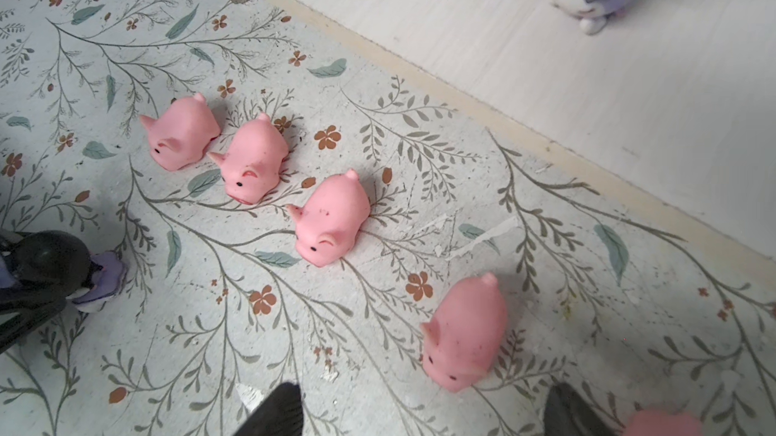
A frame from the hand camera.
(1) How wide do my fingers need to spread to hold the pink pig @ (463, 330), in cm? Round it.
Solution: 3 centimetres.
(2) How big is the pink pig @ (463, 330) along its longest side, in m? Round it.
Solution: 0.05 metres.
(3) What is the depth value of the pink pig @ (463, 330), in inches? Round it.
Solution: 6 inches.
